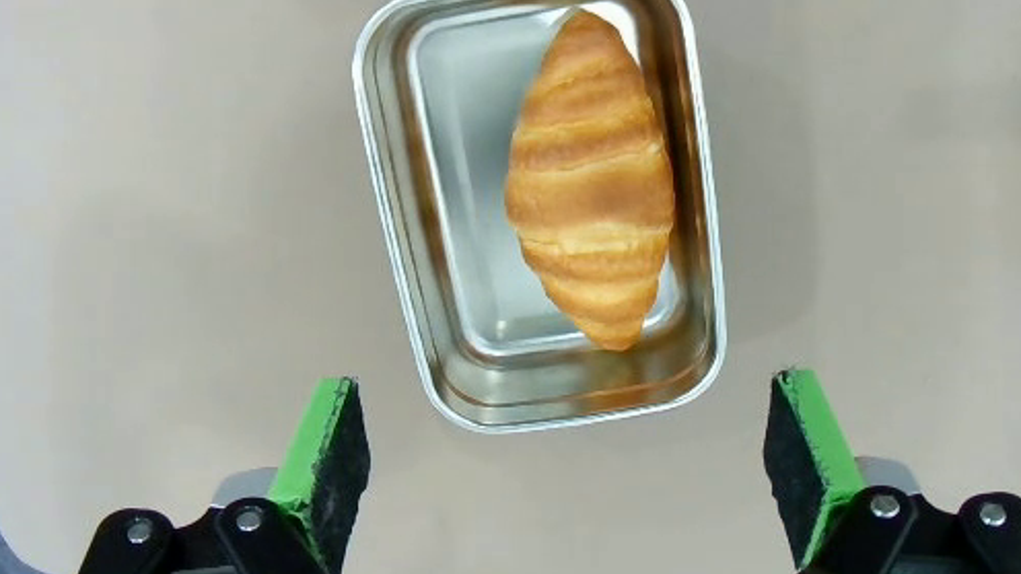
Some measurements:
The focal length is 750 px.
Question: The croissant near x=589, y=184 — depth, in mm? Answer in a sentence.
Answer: The z-distance from the camera to the croissant near x=589, y=184 is 288 millimetres.

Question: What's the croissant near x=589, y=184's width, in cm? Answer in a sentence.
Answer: For the croissant near x=589, y=184, the width is 6.6 centimetres.

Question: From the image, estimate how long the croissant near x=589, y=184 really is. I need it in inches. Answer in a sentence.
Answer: From one end to the other, the croissant near x=589, y=184 is roughly 5.4 inches.

